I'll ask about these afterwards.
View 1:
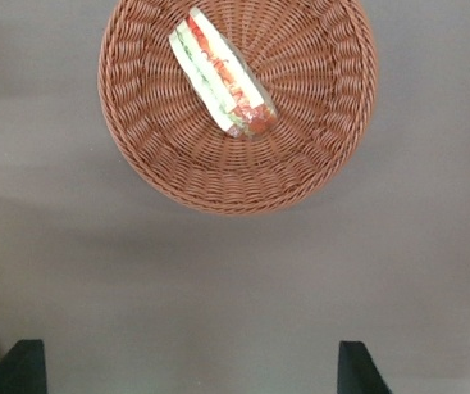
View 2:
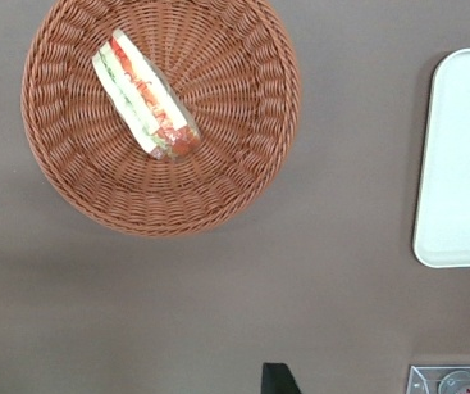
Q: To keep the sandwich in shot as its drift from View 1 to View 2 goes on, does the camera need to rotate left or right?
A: left
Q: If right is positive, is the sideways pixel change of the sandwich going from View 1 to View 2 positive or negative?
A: negative
